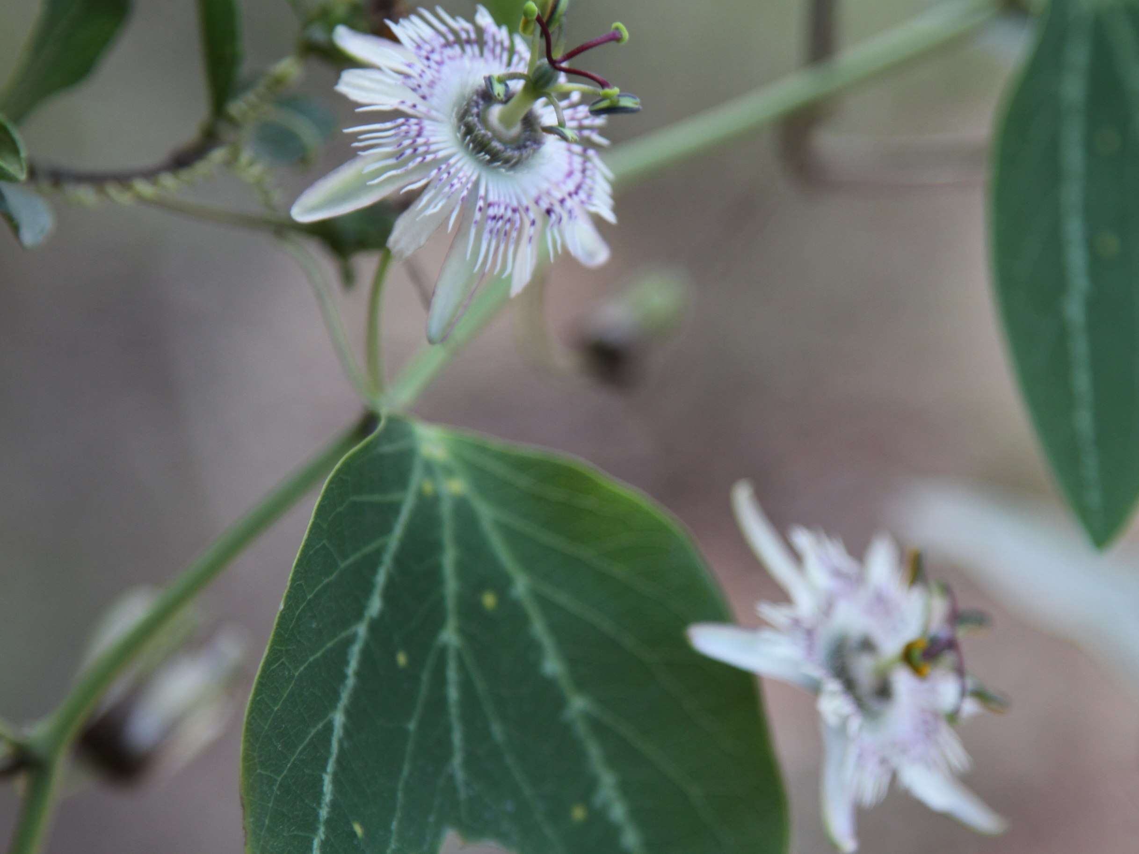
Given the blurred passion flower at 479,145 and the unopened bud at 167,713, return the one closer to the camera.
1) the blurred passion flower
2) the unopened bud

1)

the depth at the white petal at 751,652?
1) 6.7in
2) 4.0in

1)

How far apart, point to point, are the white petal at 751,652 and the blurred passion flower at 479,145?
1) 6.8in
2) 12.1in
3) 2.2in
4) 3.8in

3)

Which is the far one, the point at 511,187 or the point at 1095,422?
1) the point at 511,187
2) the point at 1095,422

2)

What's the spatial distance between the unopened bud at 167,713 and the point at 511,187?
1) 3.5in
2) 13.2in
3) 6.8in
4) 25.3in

1)

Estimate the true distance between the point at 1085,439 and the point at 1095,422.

0.1in

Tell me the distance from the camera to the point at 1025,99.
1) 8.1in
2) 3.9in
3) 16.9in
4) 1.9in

1)

